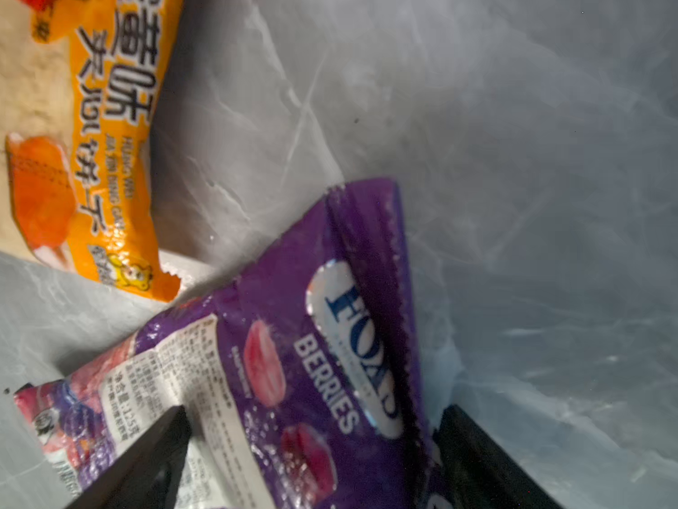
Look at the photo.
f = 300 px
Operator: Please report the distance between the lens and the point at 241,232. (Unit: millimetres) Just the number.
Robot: 99
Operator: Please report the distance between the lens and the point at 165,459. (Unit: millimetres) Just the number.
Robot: 78
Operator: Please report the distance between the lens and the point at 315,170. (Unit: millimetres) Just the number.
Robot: 92
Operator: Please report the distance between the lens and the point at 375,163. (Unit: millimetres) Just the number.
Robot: 91
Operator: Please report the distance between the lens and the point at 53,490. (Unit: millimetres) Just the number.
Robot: 146
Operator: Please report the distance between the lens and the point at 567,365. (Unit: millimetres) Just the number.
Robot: 106
